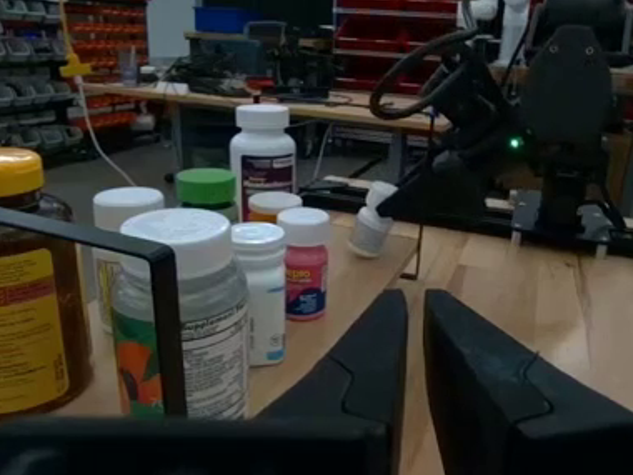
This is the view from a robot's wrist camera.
| measured depth of point [100, 52] | 4.21 metres |
| est. distance point [518, 262] to point [100, 52] | 4.28 metres |
| point [628, 327] observed depth | 0.50 metres |
